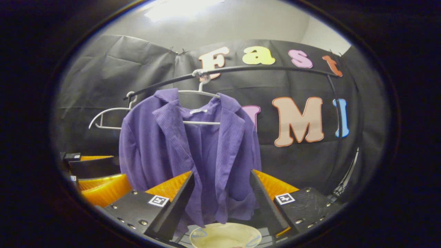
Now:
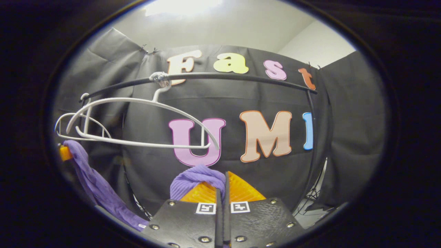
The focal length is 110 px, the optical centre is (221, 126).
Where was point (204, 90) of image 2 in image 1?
[239, 81]
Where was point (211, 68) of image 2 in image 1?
[240, 62]
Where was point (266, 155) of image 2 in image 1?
[299, 140]
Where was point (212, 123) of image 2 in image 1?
[248, 110]
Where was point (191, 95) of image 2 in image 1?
[227, 87]
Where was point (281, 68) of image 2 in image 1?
[305, 56]
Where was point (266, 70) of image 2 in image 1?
[291, 59]
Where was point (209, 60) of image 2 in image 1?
[237, 55]
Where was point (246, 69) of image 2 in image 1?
[273, 59]
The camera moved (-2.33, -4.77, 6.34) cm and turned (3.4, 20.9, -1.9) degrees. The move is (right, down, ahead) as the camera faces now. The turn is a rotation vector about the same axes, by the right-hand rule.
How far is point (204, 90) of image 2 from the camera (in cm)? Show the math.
Same point in image 1: (239, 81)
Lens distortion: too large to triangulate
Estimated depth ≈ 59.2 cm
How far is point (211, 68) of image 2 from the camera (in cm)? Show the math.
Same point in image 1: (240, 62)
Lens distortion: too large to triangulate
Estimated depth ≈ 64.4 cm
